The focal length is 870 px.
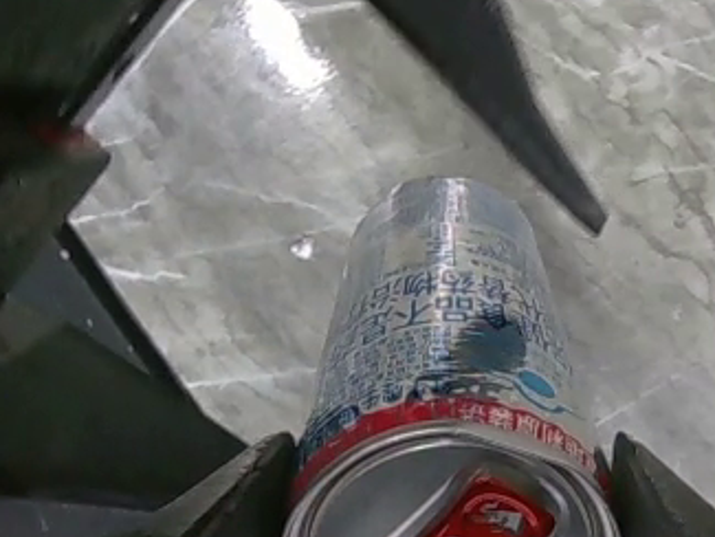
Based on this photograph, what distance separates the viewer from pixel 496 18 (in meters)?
0.129

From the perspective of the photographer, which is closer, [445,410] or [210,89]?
[445,410]

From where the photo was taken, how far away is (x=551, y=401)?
0.127 metres

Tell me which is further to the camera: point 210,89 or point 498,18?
point 210,89

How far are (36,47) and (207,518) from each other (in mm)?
61

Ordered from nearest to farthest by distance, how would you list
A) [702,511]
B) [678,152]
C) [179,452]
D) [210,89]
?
[702,511]
[179,452]
[678,152]
[210,89]

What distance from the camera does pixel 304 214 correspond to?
32.3 cm

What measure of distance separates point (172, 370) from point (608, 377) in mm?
168

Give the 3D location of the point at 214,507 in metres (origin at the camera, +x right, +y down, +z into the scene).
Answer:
(-0.018, 0.030, 0.109)

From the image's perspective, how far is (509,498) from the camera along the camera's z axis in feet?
0.386

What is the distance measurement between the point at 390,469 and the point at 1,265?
3.24 inches

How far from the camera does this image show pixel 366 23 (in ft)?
0.995

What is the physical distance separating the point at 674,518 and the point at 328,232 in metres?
0.234

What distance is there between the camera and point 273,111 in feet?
1.043

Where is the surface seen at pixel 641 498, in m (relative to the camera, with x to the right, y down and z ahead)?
(0.037, 0.030, 0.109)

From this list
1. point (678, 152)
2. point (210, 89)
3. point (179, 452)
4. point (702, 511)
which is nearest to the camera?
point (702, 511)

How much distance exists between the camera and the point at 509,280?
0.554ft

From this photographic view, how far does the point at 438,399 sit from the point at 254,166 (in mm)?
215

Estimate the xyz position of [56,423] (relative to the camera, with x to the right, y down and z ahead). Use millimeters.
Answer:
(-53, 28, 161)

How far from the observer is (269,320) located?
0.335 m

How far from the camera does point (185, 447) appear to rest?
7.14 inches

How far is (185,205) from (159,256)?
0.023 metres

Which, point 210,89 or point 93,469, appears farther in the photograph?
point 210,89
